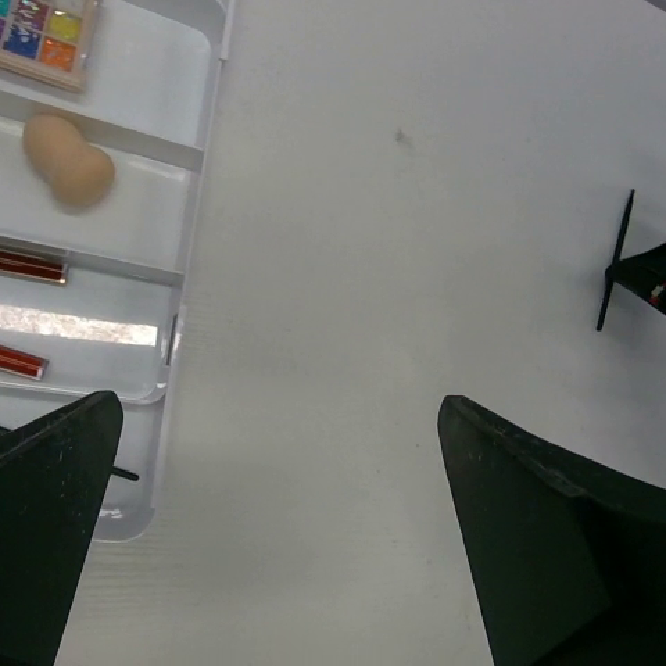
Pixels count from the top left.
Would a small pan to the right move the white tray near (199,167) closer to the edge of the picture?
Yes
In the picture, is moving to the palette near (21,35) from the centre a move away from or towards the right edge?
Away from
